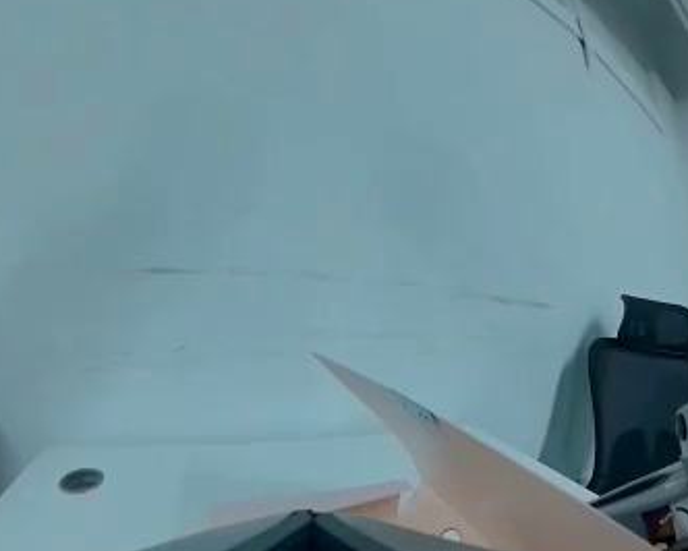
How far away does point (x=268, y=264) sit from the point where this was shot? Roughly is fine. approx. 56 centimeters
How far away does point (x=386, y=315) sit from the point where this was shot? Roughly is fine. approx. 64 centimeters
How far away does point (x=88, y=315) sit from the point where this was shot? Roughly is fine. approx. 44 centimeters
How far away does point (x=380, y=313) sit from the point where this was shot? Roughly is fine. approx. 64 centimeters
